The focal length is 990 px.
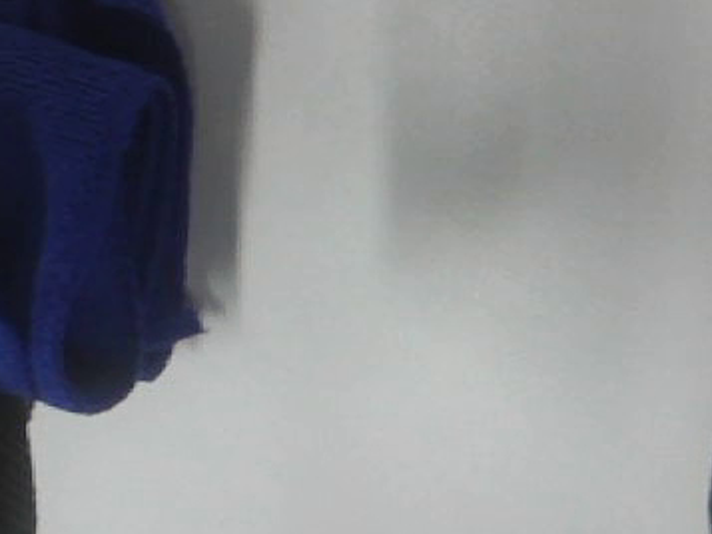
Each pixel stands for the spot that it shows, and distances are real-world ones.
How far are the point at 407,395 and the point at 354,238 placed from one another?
0.033 m

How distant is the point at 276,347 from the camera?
7.94 inches

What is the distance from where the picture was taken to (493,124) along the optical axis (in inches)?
6.67

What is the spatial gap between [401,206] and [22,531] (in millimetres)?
88

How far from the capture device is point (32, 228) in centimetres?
16.5

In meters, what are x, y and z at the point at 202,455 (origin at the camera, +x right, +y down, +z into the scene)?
(-0.033, 0.040, 0.218)

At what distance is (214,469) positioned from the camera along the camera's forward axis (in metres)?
0.218

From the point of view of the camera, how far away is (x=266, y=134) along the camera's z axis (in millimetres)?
186

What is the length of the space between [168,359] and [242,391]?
16mm

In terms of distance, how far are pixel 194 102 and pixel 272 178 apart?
0.021 metres

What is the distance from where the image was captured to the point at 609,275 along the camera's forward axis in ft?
0.561

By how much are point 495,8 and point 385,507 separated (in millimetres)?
101

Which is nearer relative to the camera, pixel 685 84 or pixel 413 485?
pixel 685 84

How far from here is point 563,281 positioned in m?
0.174

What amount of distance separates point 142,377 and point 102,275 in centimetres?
3.7

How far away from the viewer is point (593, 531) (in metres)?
0.189

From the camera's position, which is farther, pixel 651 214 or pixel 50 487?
pixel 50 487

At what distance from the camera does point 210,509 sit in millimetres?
222

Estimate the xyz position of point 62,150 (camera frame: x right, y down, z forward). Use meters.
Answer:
(-0.047, -0.019, 0.160)

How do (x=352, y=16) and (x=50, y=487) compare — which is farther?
(x=50, y=487)

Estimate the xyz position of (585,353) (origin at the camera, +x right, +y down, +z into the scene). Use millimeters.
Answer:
(41, 15, 178)
